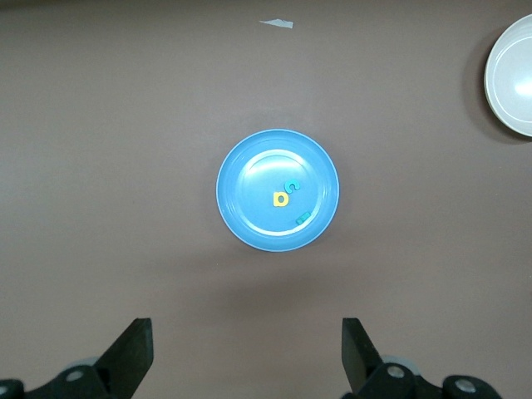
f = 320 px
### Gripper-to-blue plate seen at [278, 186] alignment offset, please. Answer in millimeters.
Move 25 millimeters right and 57 millimeters up.

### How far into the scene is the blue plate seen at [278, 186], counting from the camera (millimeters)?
Depth: 536 millimeters.

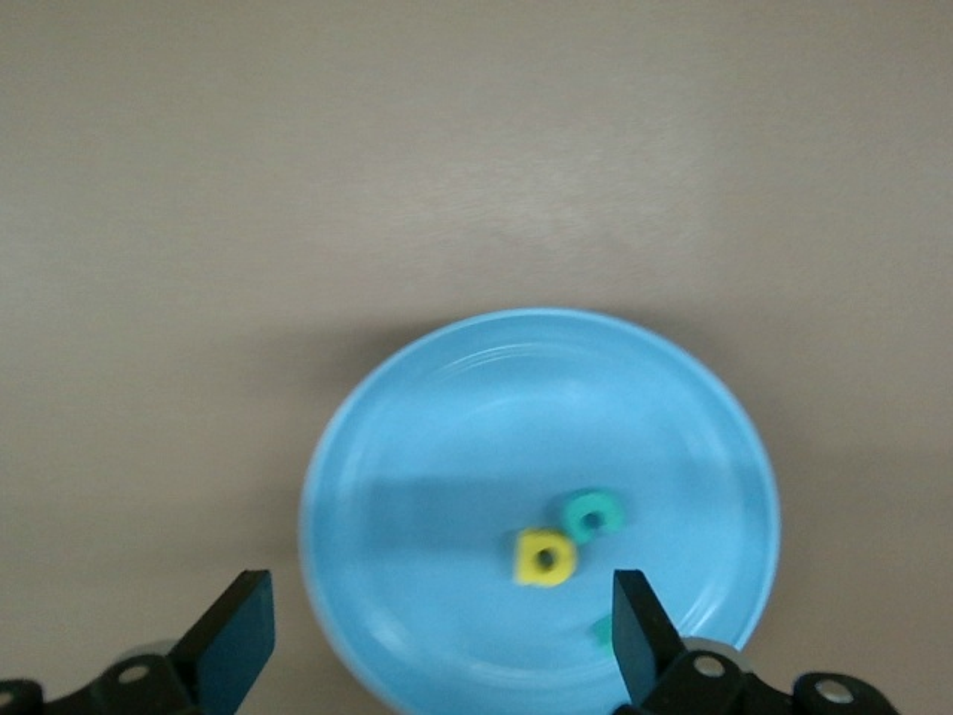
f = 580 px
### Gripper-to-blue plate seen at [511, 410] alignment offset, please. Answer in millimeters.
Move 23 millimeters right and 34 millimeters up.

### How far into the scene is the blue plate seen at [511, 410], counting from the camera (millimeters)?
Depth: 252 millimeters.

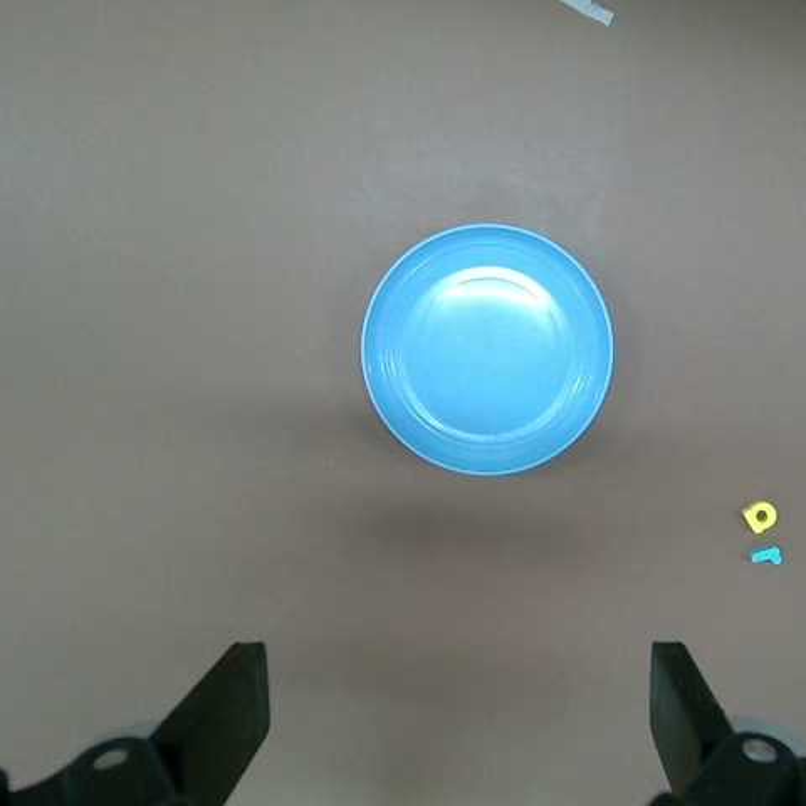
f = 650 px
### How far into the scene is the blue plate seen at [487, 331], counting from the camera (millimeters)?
Depth: 527 millimeters.

